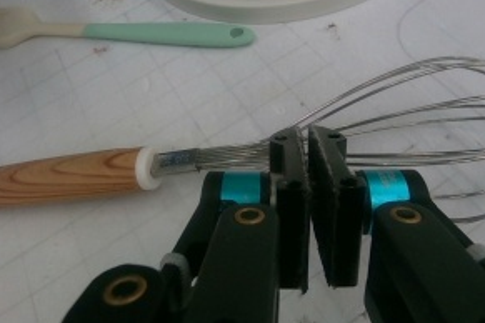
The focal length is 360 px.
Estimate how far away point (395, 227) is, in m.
0.065
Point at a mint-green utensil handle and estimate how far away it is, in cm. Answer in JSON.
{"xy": [187, 34], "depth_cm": 20.4}
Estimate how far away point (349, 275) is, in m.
0.080
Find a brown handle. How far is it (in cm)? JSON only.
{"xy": [94, 173], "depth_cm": 14.7}
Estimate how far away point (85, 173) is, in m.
0.148
